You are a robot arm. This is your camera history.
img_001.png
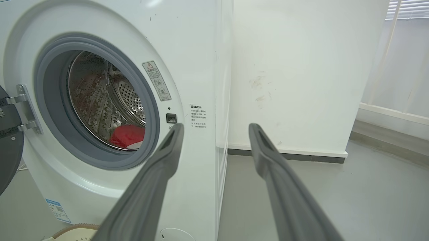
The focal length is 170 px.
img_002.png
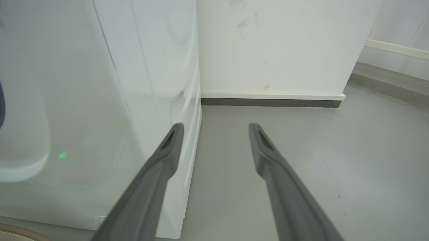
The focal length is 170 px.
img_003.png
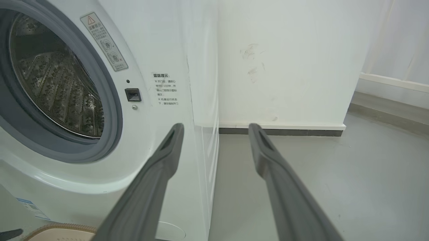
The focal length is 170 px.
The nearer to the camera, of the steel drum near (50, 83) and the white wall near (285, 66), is the steel drum.
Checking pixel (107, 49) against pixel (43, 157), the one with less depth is pixel (107, 49).
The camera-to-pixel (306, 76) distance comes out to 780 mm.
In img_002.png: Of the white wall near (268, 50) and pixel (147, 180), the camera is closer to pixel (147, 180).
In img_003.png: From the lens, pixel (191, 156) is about 300 mm away.
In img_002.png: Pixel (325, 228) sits 54 mm from the camera.
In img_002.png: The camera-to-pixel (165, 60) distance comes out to 243 mm.
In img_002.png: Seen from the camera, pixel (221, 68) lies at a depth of 736 mm.
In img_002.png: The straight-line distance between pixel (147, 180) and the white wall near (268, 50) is 721 mm.
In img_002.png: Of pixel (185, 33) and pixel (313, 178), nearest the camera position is pixel (185, 33).
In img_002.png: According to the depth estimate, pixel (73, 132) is 167 mm from the camera.
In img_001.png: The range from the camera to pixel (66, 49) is 343 mm.
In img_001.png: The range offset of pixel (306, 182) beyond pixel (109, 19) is 520 mm.
